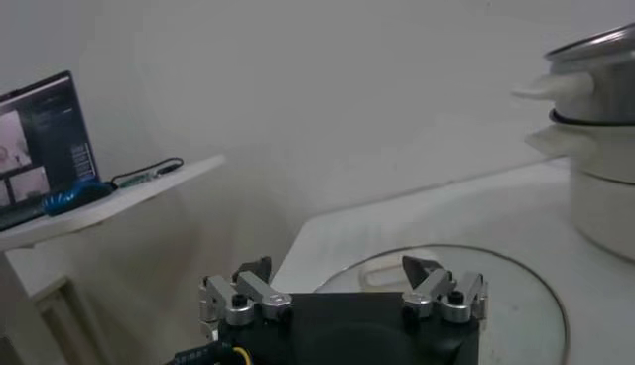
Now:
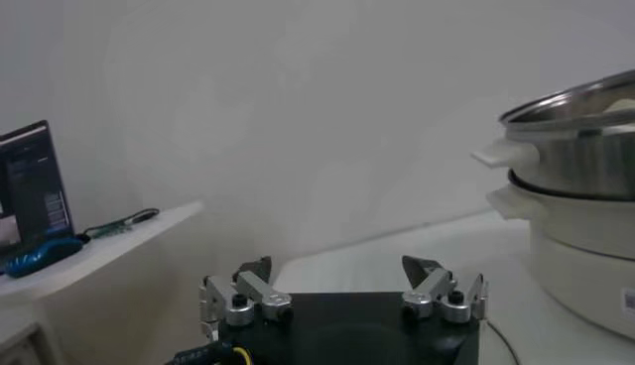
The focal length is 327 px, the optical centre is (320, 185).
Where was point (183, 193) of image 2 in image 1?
[204, 149]
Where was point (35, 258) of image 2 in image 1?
[68, 198]
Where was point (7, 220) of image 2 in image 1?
[37, 171]
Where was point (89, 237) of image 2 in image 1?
[116, 186]
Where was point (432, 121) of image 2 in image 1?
[461, 73]
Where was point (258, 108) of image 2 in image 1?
[280, 60]
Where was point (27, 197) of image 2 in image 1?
[54, 149]
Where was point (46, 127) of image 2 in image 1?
[69, 78]
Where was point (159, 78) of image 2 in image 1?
[179, 29]
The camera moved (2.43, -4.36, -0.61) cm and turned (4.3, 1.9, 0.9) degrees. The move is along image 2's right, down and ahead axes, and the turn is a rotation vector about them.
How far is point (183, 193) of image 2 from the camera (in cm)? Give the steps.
In image 1: (204, 149)
Lens distortion: small
Without the rotation = (204, 149) rotated by (-4.3, -1.9, -0.9) degrees = (192, 175)
Disparity in y = 175 - 193 = -18 px
Pixels from centre = 175 - 185 = -10 px
Depth = (focal length * move down - pixels from centre * move ahead) / disparity = (327 * (-4.36) - (-10) * (-0.61)) / (-18) = (-1425.72 - 6.1) / (-18) = -1431.82 / (-18) = 79.5 cm
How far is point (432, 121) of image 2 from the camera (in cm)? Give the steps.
In image 1: (461, 73)
Lens distortion: small
Without the rotation = (461, 73) rotated by (-4.3, -1.9, -0.9) degrees = (444, 99)
Disparity in y = 99 - 121 = -22 px
Pixels from centre = 99 - 185 = -86 px
Depth = (focal length * move down - pixels from centre * move ahead) / disparity = (327 * (-4.36) - (-86) * (-0.61)) / (-22) = (-1425.72 - 52.46) / (-22) = -1478.18 / (-22) = 67.2 cm
